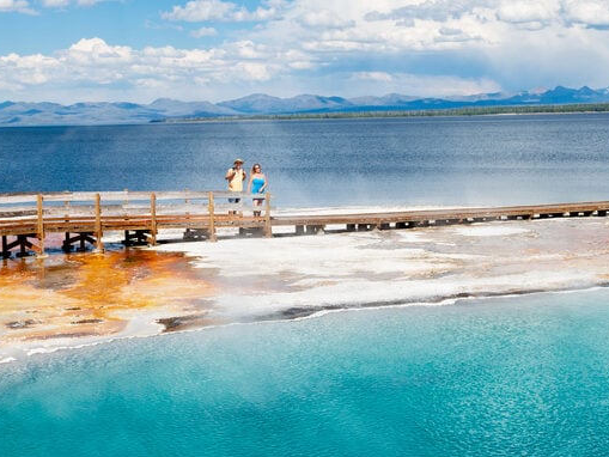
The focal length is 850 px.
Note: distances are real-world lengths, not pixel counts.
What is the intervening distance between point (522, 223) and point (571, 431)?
75.8 feet

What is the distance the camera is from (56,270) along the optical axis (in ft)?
83.4

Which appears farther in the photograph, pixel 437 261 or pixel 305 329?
pixel 437 261

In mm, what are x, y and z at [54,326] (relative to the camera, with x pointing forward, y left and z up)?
(18926, 5578, -2174)

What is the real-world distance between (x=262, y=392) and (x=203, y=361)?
6.37ft

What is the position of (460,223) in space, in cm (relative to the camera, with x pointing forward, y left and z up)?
(3571, -653, 23)

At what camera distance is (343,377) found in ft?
53.3

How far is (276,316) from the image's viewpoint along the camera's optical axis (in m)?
19.8

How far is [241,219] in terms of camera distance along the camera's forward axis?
102ft

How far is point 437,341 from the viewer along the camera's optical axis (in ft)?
60.2

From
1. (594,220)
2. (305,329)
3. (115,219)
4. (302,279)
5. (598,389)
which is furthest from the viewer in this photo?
(594,220)

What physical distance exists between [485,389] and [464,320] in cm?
417

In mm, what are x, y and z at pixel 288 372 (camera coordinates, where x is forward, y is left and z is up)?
(16459, 301, -2777)

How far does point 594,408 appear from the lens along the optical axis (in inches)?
588

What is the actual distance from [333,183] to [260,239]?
1816 inches

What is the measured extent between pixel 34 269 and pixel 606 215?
25.8 meters

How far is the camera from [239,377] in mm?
16229

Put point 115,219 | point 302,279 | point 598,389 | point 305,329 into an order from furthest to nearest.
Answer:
point 115,219
point 302,279
point 305,329
point 598,389

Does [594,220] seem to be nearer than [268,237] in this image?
No

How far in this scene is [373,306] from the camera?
2079 centimetres

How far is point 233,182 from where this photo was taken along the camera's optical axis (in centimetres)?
3208

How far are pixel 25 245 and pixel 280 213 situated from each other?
50.0 ft

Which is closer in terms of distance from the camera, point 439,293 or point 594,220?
point 439,293
